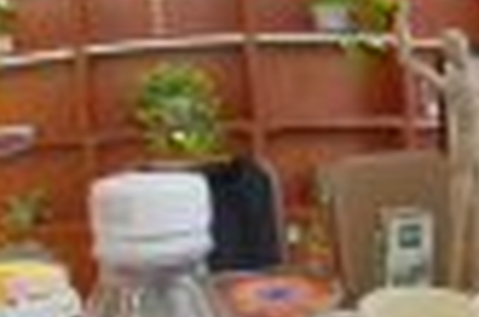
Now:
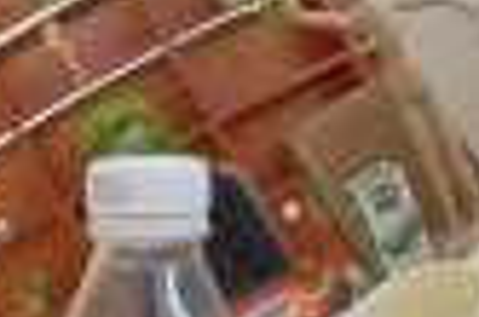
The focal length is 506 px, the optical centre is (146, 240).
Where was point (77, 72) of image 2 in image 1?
[157, 23]
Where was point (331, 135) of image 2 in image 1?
[365, 178]
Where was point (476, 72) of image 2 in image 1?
out of view
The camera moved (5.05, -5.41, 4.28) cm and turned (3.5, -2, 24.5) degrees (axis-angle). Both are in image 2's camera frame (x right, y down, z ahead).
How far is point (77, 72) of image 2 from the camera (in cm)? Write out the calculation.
In image 1: (157, 23)
Lens distortion: too large to triangulate
Depth ≈ 230.8 cm
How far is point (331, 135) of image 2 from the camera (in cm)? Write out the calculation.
In image 1: (365, 178)
Lens distortion: too large to triangulate
Depth ≈ 102.2 cm
